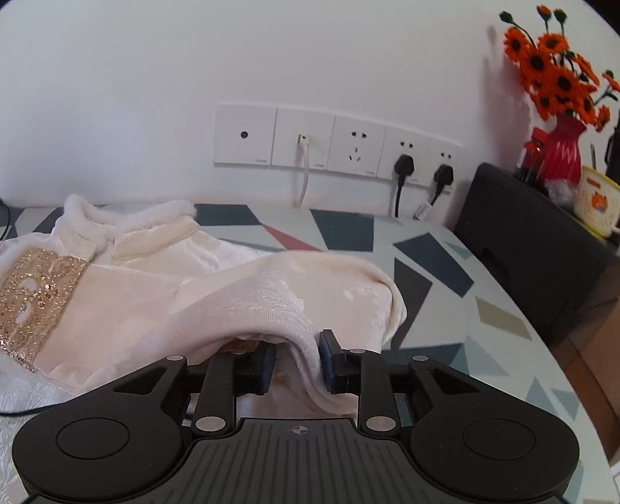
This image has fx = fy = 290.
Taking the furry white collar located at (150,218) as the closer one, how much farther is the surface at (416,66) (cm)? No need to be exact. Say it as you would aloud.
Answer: Seven centimetres
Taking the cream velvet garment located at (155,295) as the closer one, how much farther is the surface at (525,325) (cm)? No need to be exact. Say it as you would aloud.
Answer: Eight centimetres
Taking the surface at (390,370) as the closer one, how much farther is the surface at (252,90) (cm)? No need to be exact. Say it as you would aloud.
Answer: Twenty-seven centimetres
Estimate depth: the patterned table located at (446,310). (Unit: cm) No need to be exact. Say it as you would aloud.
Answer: Twenty-nine centimetres
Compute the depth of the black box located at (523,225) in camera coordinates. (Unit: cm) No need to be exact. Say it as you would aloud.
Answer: Thirty-three centimetres
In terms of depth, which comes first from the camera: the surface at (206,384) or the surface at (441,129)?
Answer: The surface at (206,384)
